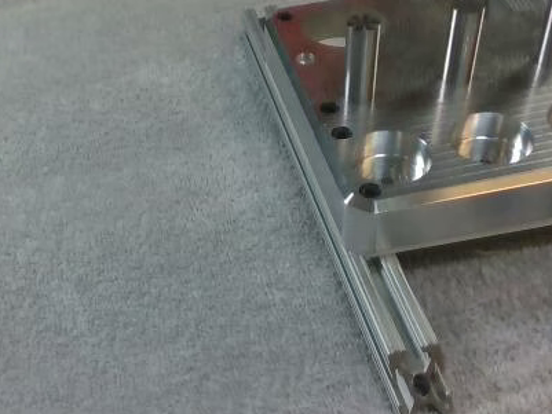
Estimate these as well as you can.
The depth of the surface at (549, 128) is 17 inches.
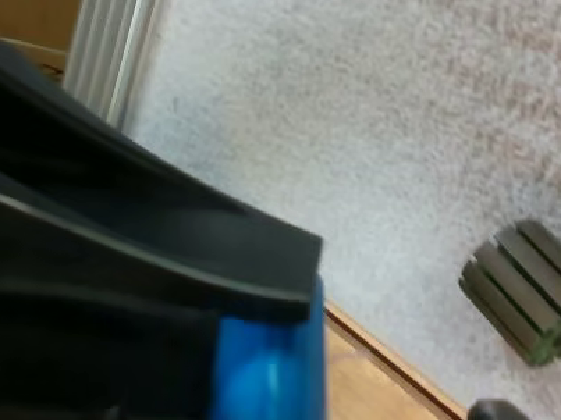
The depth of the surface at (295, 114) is 18 inches.
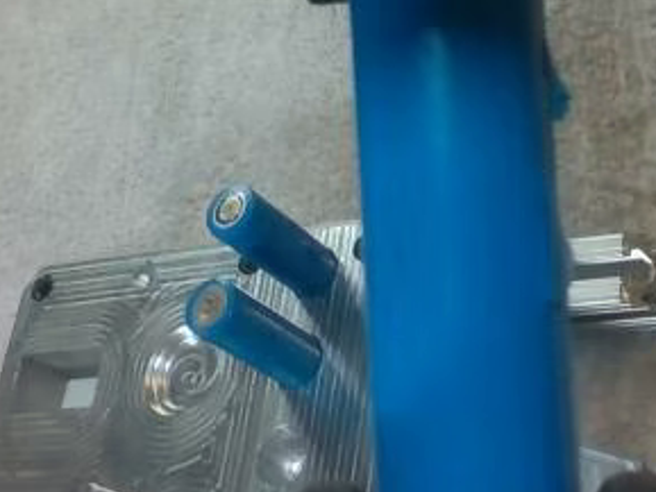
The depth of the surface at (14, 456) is 19 inches.
